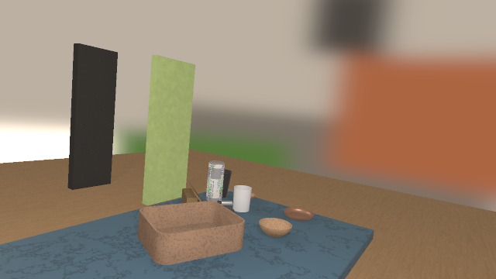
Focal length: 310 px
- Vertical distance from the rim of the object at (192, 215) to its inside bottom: 2.3 in
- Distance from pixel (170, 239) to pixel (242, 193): 14.7 in
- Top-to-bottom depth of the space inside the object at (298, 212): 0.5 in
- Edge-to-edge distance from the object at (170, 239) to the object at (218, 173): 7.0 in
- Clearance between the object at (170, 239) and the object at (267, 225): 2.7 in
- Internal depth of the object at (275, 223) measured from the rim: 1.0 in
